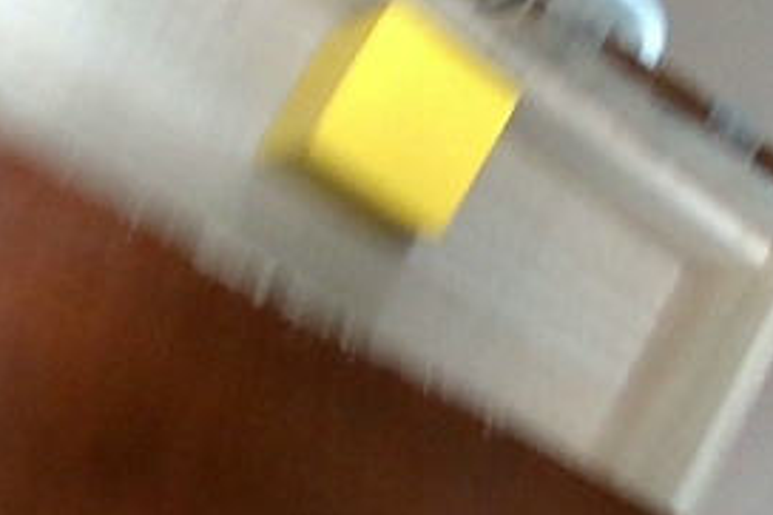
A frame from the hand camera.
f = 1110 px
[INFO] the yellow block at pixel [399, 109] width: 6 cm.
